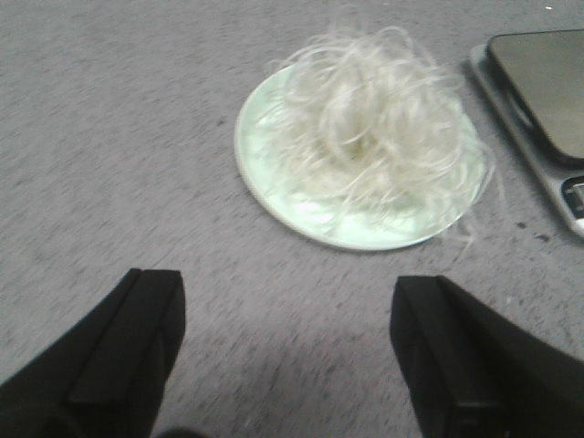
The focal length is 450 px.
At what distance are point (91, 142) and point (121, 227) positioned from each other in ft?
0.267

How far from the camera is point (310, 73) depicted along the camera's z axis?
0.925 ft

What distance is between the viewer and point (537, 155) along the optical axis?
33.8 centimetres

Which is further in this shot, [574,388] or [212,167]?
[212,167]

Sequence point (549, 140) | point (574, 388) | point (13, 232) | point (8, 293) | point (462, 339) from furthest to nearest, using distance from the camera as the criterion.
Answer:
1. point (549, 140)
2. point (13, 232)
3. point (8, 293)
4. point (462, 339)
5. point (574, 388)

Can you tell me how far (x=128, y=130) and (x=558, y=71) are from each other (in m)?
0.352

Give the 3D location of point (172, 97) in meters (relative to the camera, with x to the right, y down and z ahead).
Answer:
(-0.100, -0.084, 0.372)

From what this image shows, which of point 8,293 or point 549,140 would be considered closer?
point 8,293

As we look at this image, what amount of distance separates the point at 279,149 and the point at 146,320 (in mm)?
229

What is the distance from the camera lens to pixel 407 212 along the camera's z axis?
12.10 inches

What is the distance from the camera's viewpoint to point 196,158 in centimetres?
33.8

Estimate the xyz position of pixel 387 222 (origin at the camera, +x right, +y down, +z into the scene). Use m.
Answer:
(0.065, 0.016, 0.305)

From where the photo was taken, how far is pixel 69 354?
7.8cm

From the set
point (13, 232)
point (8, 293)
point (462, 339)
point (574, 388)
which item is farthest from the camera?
point (13, 232)

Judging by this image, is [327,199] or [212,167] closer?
[327,199]

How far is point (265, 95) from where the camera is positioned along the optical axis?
357mm

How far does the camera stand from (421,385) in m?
0.089

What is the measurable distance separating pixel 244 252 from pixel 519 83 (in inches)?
10.06

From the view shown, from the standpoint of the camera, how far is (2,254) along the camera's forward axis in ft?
0.924

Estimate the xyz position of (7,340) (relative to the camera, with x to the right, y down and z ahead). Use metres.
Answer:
(-0.160, 0.080, 0.253)

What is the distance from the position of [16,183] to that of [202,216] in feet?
0.427

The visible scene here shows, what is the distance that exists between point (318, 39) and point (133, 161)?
0.212 m

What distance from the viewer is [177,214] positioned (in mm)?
308
